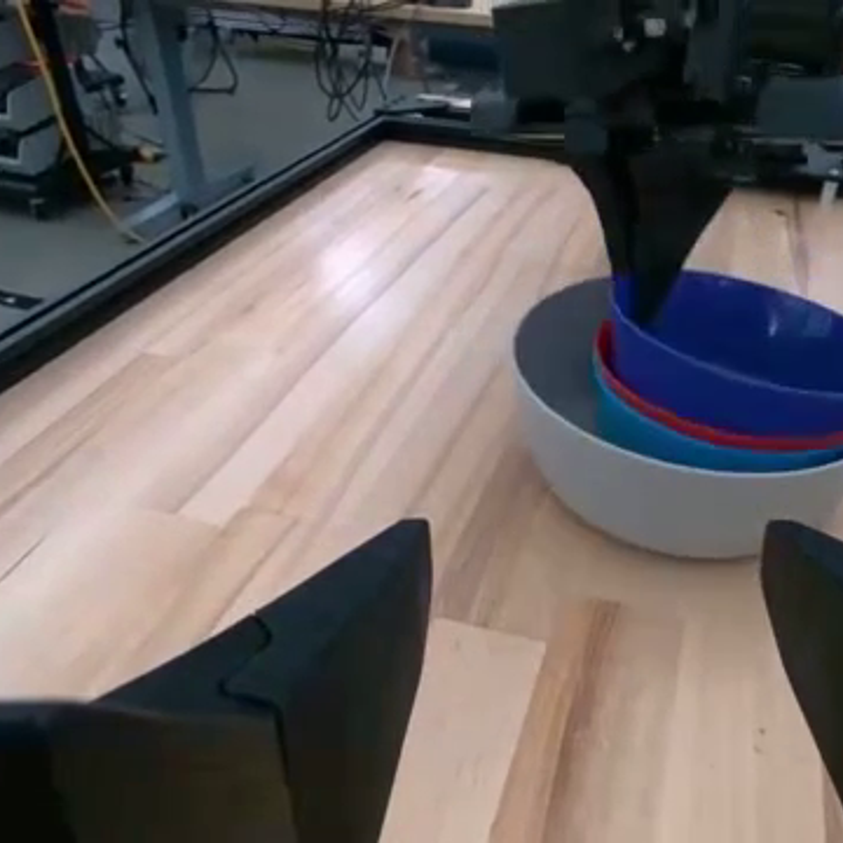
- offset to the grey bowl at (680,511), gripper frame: Right by 4.2 cm / down by 6.5 cm / forward by 14.8 cm
